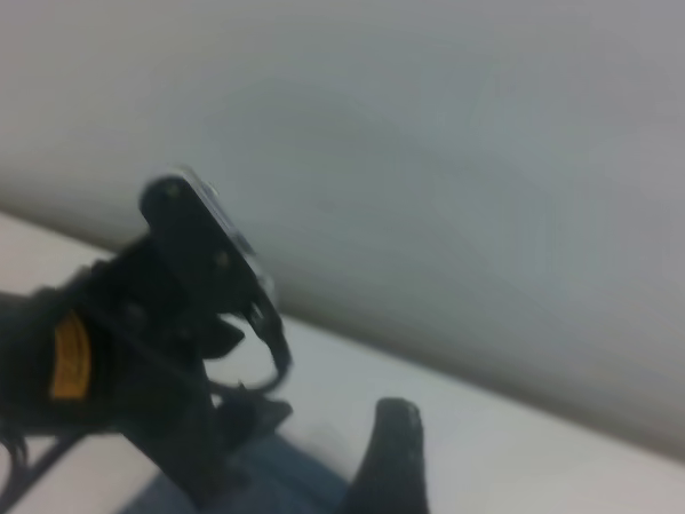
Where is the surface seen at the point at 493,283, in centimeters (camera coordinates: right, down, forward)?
(14.4, 2.5, 66.7)

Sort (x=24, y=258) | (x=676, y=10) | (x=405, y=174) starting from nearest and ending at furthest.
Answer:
(x=676, y=10), (x=405, y=174), (x=24, y=258)

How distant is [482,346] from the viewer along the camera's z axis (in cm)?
73.6

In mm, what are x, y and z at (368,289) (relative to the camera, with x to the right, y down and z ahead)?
(28, 35, 749)

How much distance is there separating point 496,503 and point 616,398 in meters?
0.167

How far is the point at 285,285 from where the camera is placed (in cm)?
81.4

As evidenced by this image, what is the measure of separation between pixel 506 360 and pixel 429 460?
13.8 centimetres

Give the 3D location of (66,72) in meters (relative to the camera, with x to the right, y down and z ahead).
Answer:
(-0.286, -0.192, 0.730)

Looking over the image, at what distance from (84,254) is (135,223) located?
0.237ft

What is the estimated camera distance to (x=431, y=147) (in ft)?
1.916

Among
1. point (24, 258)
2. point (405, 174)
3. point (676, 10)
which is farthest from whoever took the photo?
point (24, 258)

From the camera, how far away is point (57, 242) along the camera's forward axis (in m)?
0.873

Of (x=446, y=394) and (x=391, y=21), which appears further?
(x=446, y=394)

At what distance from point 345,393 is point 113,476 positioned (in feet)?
0.792

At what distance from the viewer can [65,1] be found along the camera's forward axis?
65.9cm

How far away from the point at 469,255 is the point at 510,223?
0.210 feet

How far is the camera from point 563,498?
2.103 ft

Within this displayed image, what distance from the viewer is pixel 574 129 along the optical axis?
51.3cm

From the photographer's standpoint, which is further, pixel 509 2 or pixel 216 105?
pixel 216 105

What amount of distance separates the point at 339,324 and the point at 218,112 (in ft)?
0.910

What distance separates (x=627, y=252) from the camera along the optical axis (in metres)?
0.572

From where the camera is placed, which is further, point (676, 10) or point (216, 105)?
point (216, 105)

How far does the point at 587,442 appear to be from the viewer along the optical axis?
671 mm
